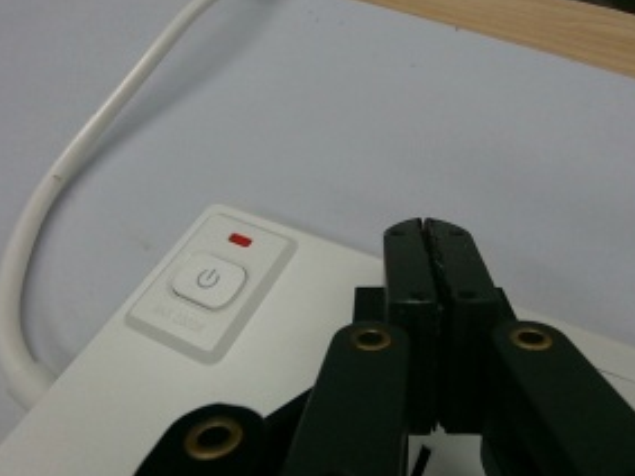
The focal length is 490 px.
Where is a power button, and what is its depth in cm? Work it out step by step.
Location: (212, 279)
Edges: (198, 302), (220, 258)
Apparent size = √((220 - 198)² + (302 - 258)²) = 49 px
True size ≈ 1.3 cm
Distance = focal length · true size / apparent size = 490 · 1.3 / 49 = 13.0 cm
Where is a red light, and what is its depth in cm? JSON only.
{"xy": [236, 239], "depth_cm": 13.0}
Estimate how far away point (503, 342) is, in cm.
7.0
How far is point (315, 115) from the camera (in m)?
0.204
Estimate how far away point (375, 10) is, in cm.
25.7
